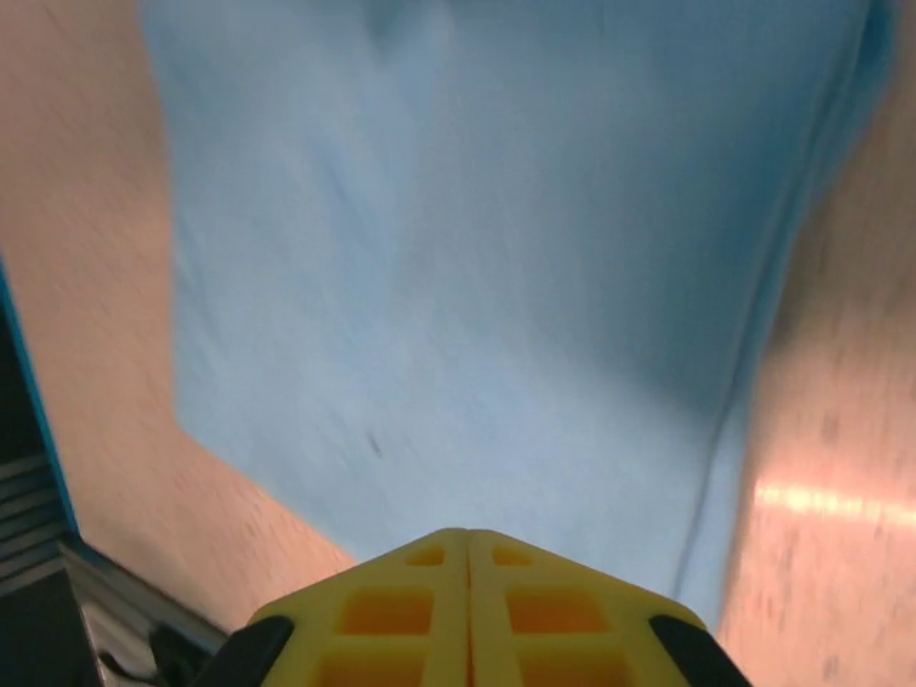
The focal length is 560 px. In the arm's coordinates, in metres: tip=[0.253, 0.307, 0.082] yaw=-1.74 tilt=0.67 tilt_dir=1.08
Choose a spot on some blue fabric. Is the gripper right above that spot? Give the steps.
Blue fabric: at (484, 235)
Where the gripper would land: (636, 417)
Offset right in the image ≈ -0.050 m
Offset up in the image ≈ 0.046 m
Image right, in the arm's axes = (cos(yaw), sin(yaw)) = (cos(-1.74), sin(-1.74)) = (-0.168, -0.986)
Image up, in the arm's axes = (-sin(yaw), cos(yaw)) = (0.986, -0.168)
Move = offset right × image right + offset up × image up = -0.050 × (-0.168, -0.986) + 0.046 × (0.986, -0.168) = (0.054, 0.042) m
Goal = tip + move = (0.253, 0.307) + (0.054, 0.042) = (0.307, 0.349) m
Distance to move = √(0.054² + 0.042²) = 0.068 m
Lined up (within 0.02 m)? 0.068 ≥ 0.02, so no
